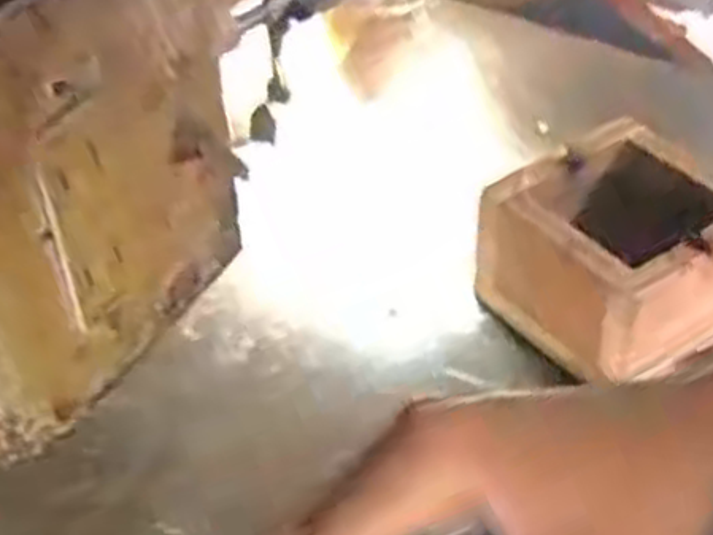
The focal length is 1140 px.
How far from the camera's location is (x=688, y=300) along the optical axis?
0.59 metres

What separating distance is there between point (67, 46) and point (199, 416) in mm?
324

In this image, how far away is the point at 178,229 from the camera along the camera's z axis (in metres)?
0.38

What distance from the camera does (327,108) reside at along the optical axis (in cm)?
72.9

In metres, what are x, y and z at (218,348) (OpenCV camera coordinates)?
(-0.074, 0.045, 0.632)

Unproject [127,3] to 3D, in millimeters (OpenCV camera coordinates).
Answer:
(-60, -70, 318)

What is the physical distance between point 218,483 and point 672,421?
0.32 m

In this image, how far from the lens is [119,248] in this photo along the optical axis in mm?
350

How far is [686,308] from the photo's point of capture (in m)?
0.59

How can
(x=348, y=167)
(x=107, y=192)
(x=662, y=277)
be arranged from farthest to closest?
(x=348, y=167) > (x=662, y=277) > (x=107, y=192)

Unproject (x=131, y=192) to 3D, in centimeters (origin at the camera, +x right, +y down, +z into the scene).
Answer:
(-6.6, -2.2, 34.8)

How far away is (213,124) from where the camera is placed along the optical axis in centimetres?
37.3

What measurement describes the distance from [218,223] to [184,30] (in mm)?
76

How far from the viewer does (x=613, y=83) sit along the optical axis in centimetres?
101.9

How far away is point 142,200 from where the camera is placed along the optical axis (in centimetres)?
35.4

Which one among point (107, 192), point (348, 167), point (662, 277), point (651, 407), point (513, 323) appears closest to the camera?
point (651, 407)

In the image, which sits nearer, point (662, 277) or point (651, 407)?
point (651, 407)

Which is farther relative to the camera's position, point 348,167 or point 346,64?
point 348,167

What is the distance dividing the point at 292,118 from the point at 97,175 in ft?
1.26

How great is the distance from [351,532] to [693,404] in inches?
3.90

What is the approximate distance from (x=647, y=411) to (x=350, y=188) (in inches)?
19.46

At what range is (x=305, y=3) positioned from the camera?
520 mm

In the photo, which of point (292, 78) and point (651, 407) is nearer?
point (651, 407)
